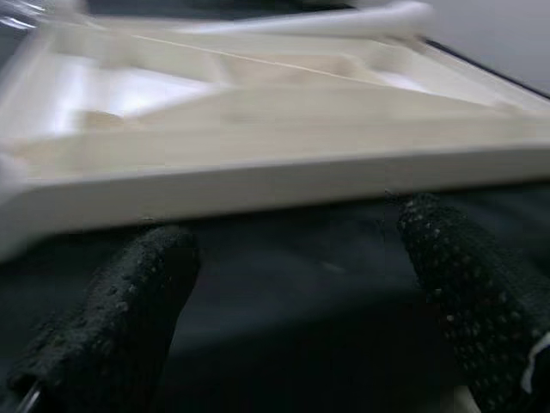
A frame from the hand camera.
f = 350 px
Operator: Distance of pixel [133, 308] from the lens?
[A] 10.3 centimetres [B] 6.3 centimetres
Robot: [B]
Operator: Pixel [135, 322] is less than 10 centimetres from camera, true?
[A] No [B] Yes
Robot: [B]
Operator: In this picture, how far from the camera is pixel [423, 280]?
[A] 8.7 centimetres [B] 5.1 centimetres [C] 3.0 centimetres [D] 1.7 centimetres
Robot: [A]
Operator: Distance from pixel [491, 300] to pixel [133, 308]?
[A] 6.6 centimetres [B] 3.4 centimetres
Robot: [A]
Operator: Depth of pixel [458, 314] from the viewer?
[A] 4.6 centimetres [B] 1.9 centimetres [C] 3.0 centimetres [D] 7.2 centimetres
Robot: [D]
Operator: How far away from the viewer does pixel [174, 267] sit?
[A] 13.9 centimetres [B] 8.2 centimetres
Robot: [B]
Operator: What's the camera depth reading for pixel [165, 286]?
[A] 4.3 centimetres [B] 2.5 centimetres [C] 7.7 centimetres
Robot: [C]
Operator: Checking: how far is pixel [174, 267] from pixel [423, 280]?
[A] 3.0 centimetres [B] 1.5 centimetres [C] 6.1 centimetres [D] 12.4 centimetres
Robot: [C]
